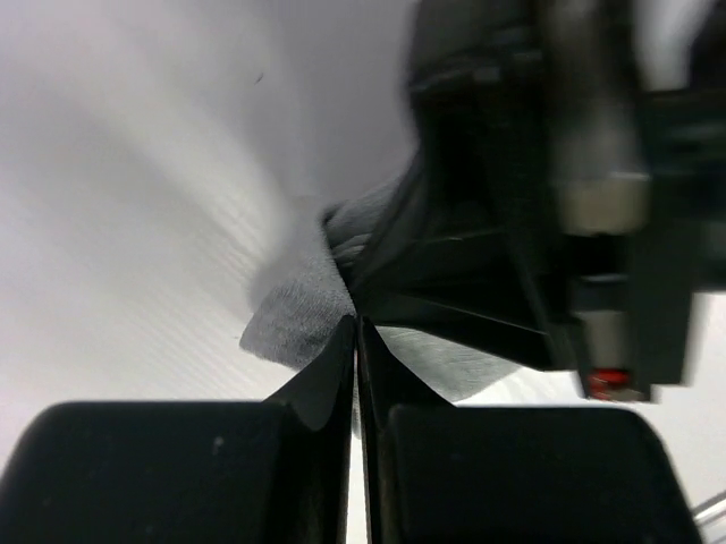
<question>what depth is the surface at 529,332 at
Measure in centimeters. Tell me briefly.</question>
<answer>Its depth is about 12 cm.</answer>
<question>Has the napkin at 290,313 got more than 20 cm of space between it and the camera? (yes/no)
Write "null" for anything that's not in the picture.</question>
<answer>no</answer>
